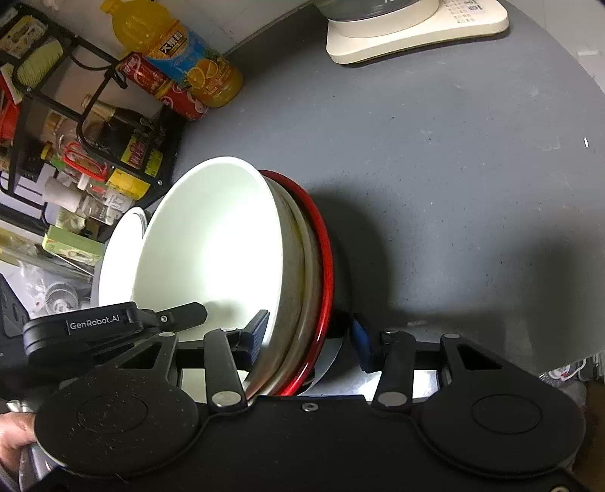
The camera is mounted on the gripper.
The nearer to the camera, of the spot at 312,279 and the spot at 393,111, is the spot at 312,279.
The spot at 396,33 lies at a distance from the spot at 448,185 of about 19 cm.
Along the camera's viewing axis, the spot at 440,105 is 20 cm out.
The spot at 396,33 appears at a camera distance of 22 cm.
The distance from the camera to the spot at 386,393 is 6 cm.
The vector from the spot at 386,393 to the spot at 312,279 has a length of 7 cm.
The camera's distance to the spot at 184,430 comes out to 4 cm.
